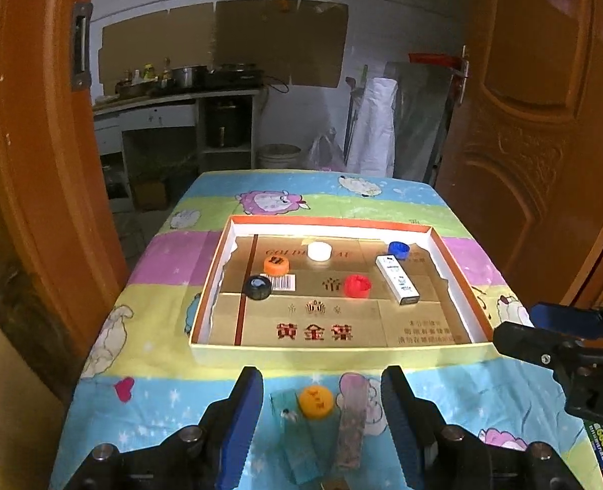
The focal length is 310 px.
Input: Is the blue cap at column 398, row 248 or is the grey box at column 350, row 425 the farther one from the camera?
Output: the blue cap
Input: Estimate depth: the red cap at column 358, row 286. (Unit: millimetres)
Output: 344 millimetres
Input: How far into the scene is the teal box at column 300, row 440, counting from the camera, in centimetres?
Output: 20.4 centimetres
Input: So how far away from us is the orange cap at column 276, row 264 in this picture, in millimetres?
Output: 360 millimetres
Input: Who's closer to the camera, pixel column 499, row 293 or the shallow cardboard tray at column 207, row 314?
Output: the shallow cardboard tray at column 207, row 314
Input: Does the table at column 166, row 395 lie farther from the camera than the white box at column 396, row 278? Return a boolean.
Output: false
